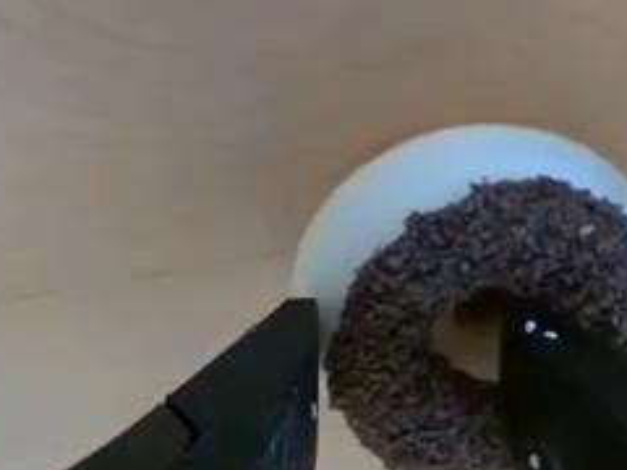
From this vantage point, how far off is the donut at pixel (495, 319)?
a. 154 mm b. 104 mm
b
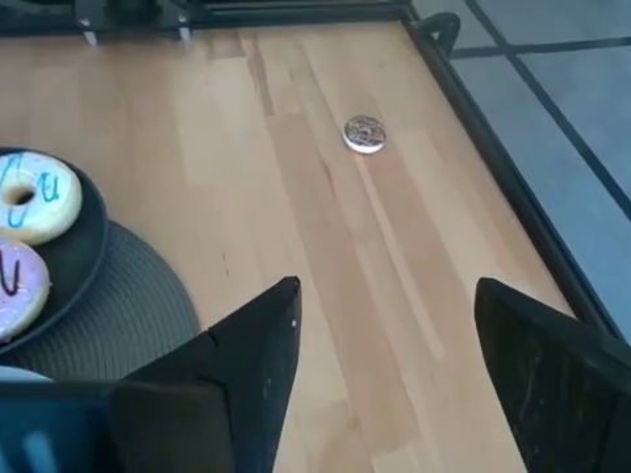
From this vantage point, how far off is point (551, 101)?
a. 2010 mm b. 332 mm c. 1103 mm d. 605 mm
a
